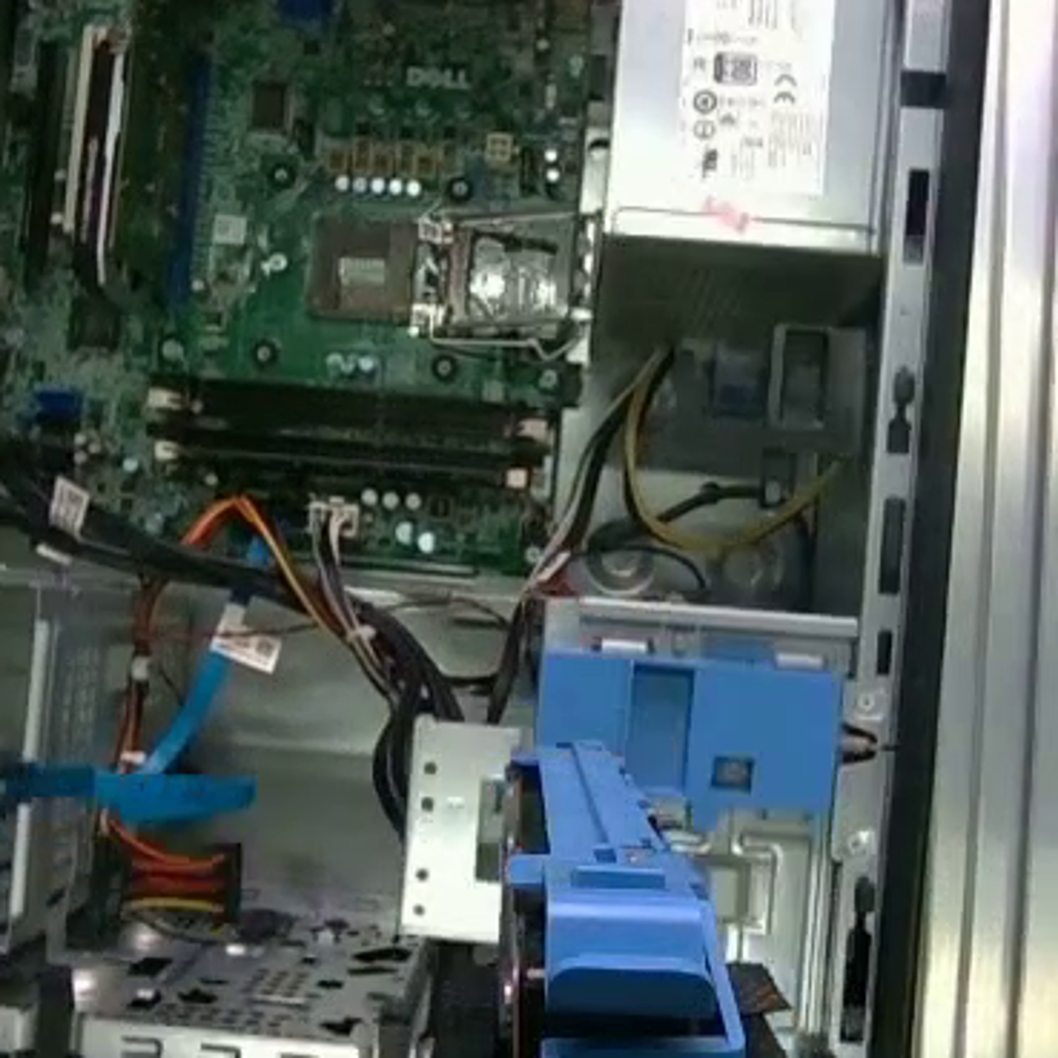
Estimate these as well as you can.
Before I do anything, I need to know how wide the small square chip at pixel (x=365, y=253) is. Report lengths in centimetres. Something like 4.0 cm.
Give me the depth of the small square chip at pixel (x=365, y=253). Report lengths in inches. That's 18.4 in.
